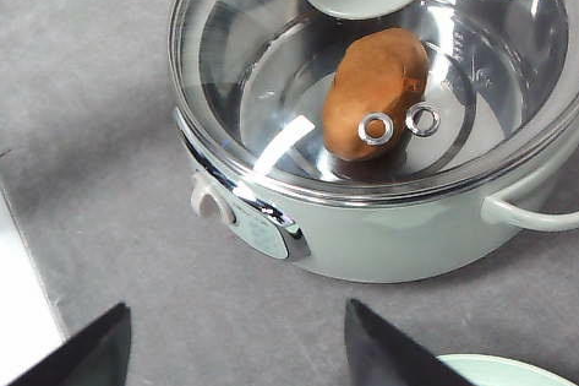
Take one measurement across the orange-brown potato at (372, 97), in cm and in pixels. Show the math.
Actual span: about 9.0 cm
Edges: (342, 158), (406, 30)
Span in the image = sqrt((406 - 342)^2 + (158 - 30)^2) = 143 px
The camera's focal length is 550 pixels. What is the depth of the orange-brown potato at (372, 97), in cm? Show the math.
Distance = focal length * actual span / span in the image = 550 * 9.0 / 143 = 34.6 cm
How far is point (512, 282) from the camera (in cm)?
36.1
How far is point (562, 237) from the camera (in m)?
0.366
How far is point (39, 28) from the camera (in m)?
0.579
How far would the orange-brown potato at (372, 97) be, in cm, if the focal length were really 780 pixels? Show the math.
Distance = focal length * actual span / span in the image = 780 * 9.0 / 143 = 49.1 cm
